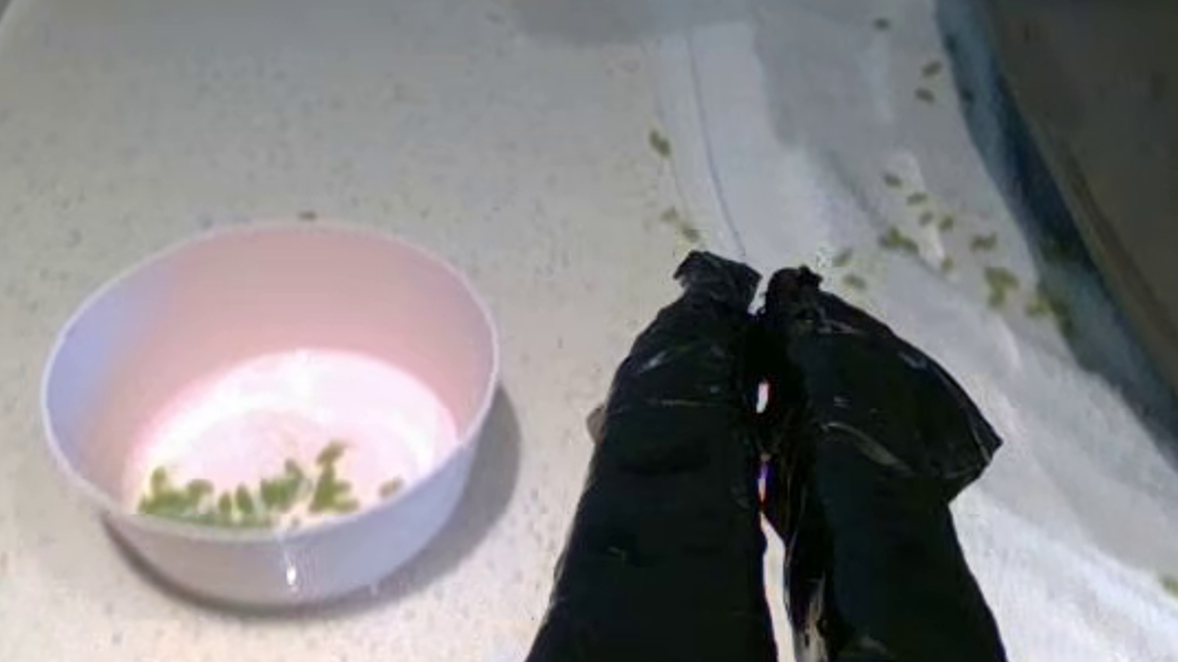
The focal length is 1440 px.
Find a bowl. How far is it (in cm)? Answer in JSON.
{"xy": [276, 367], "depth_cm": 43.2}
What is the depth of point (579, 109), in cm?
53.2
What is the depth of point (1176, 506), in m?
0.399
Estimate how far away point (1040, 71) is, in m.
0.427
